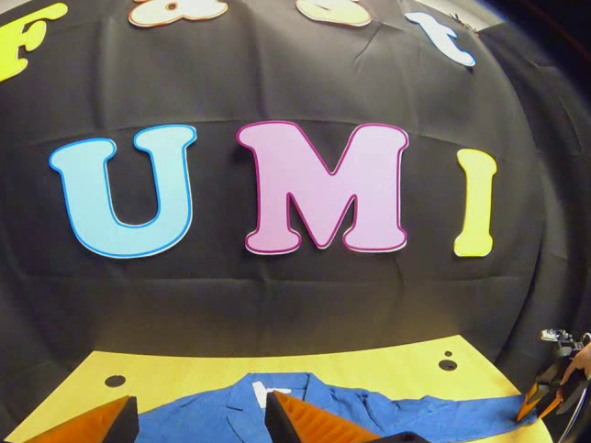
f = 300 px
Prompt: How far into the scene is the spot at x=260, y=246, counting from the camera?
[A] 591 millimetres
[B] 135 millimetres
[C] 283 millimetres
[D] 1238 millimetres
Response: A

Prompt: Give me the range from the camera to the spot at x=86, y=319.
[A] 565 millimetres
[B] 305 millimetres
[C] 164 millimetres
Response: A

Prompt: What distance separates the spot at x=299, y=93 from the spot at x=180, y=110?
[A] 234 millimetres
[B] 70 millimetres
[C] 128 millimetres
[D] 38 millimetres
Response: A

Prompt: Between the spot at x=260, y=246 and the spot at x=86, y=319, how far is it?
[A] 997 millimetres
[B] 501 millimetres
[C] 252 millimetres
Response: B

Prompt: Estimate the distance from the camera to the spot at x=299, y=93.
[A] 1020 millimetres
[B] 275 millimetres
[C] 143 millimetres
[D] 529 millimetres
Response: D

